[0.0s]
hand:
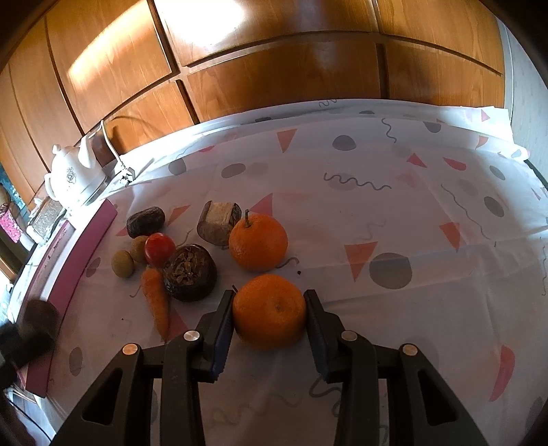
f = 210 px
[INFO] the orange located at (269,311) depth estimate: 0.10 metres
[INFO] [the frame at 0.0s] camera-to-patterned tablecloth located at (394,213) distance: 0.15 metres
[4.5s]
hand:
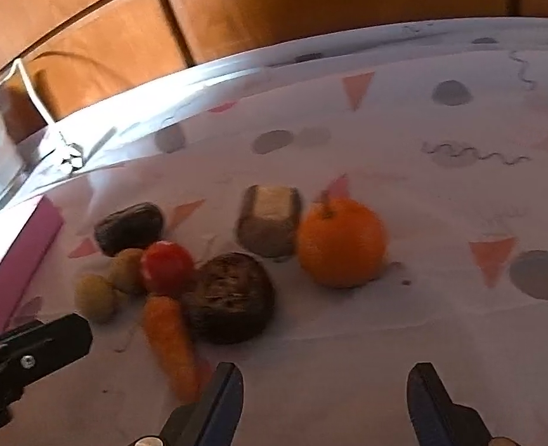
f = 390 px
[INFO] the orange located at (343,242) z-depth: 0.16 metres
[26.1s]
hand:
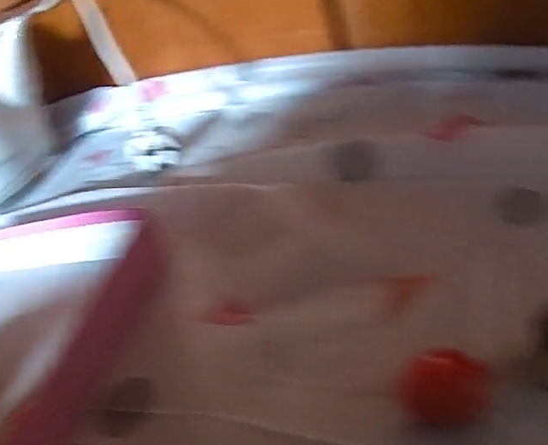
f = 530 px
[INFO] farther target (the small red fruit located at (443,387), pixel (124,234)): Pixel (124,234)
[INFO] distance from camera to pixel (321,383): 0.19 metres
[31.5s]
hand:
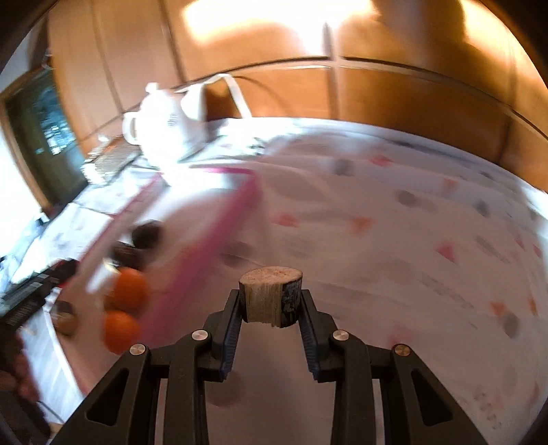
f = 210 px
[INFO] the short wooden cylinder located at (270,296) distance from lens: 0.10 metres
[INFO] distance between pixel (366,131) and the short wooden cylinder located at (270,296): 0.38 metres
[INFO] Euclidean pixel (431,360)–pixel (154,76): 0.78 metres
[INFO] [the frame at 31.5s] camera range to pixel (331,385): 0.11 metres
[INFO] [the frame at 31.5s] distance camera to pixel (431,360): 0.10 metres
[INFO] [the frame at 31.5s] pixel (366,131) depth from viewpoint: 0.33 metres
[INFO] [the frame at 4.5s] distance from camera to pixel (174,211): 0.26 metres
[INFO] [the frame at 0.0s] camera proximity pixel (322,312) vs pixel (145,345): Pixel (322,312)
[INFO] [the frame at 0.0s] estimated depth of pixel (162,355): 0.07 metres
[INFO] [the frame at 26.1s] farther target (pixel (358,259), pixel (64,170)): Pixel (64,170)
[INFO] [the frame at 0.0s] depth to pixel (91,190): 0.36 metres
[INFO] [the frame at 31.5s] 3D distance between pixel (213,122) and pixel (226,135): 0.06 metres
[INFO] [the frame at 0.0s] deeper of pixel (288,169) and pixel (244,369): Pixel (288,169)
